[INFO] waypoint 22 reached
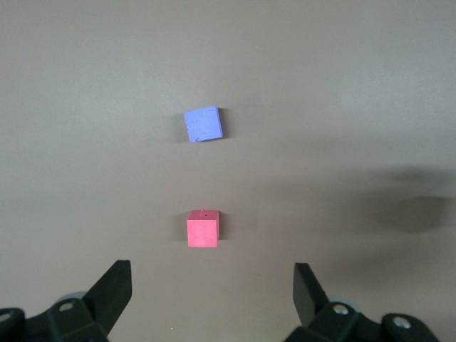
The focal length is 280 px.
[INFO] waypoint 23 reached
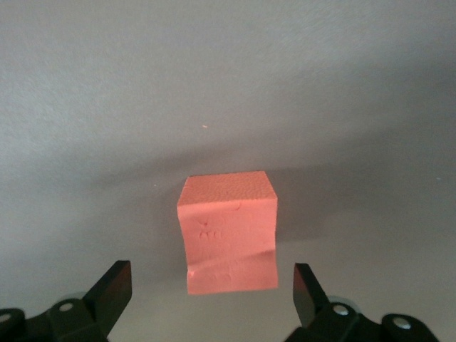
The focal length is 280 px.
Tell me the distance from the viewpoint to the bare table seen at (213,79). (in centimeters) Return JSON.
{"answer_cm": 19.6}

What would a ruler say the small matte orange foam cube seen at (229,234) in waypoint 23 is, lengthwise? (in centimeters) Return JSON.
{"answer_cm": 8.1}

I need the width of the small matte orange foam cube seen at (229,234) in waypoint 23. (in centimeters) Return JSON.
{"answer_cm": 5.6}

